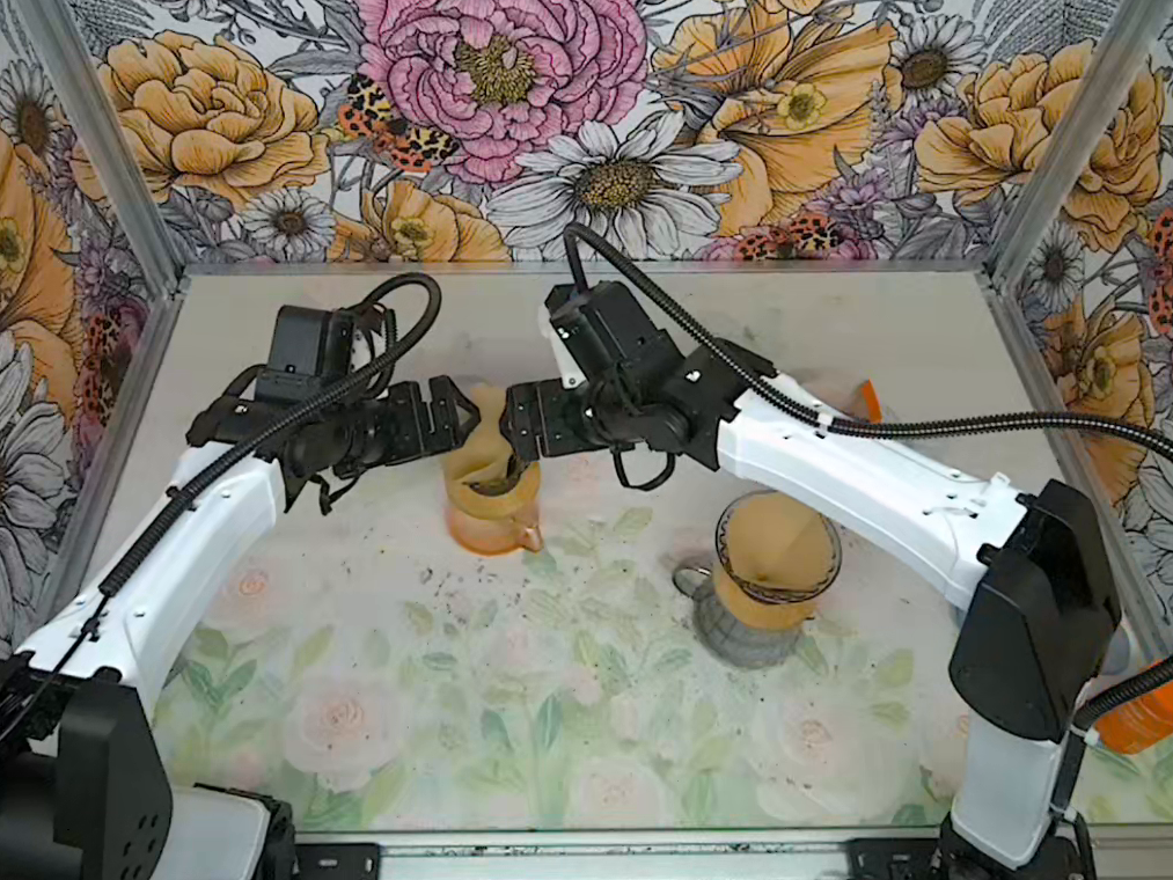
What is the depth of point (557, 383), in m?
0.753
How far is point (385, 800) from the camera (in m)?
0.803
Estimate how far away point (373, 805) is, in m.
0.801
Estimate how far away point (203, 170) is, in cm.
116.3
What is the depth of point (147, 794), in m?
0.446
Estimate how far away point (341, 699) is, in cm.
85.8
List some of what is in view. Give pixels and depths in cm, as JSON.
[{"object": "orange glass carafe", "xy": [486, 536], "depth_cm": 97.3}, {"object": "wooden ring holder front", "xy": [739, 607], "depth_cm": 80.8}, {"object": "clear grey glass carafe", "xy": [691, 570], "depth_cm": 86.9}]
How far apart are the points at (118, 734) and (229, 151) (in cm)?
87.7
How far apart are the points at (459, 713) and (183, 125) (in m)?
0.779
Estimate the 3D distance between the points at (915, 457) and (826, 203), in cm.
74.9
